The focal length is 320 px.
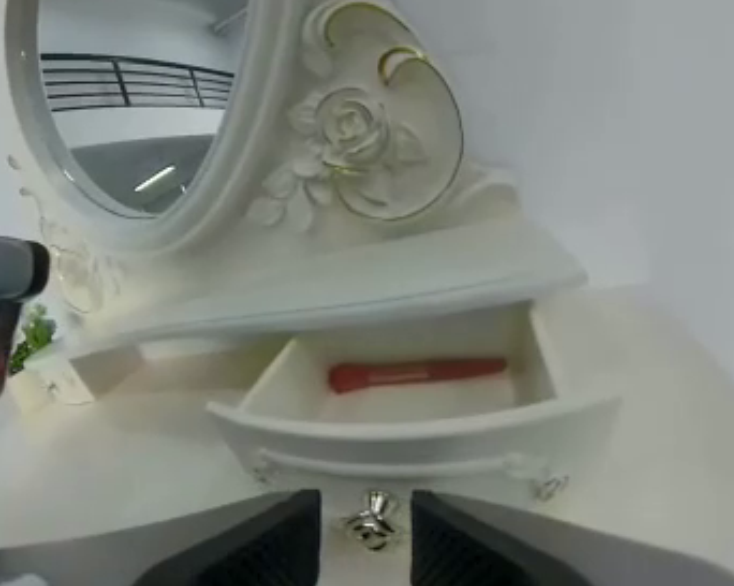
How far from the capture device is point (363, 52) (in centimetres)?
23.0

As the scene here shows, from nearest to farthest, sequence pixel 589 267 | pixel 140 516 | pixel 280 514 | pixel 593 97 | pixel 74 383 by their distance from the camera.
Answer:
pixel 280 514 < pixel 140 516 < pixel 593 97 < pixel 589 267 < pixel 74 383

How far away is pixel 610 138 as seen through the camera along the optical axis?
0.725 feet

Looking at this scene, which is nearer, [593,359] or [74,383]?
[593,359]

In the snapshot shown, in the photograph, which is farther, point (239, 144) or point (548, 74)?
point (239, 144)

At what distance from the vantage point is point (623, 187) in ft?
0.764

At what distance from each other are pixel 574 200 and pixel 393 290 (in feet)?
0.631

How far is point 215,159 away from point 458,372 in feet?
0.934

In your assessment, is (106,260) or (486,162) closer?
(486,162)

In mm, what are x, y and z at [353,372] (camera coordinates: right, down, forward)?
(-10, 58, 233)

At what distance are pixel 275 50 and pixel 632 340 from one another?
393mm

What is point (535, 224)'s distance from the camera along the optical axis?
0.255 meters

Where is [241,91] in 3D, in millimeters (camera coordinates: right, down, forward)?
(-108, -178, 253)

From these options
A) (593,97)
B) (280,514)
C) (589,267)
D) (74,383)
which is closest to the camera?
(280,514)

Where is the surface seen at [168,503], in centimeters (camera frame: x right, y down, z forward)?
(-15.1, 15.5, 19.1)

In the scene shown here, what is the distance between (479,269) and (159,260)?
384 millimetres

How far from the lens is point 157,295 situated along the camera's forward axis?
16.13 inches

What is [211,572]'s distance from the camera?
49 millimetres

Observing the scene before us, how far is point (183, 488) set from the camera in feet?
0.665

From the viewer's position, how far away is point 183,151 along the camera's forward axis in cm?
35.9

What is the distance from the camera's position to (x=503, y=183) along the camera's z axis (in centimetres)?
25.0

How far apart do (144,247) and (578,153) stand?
0.471 m

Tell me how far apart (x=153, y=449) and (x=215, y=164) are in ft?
0.918
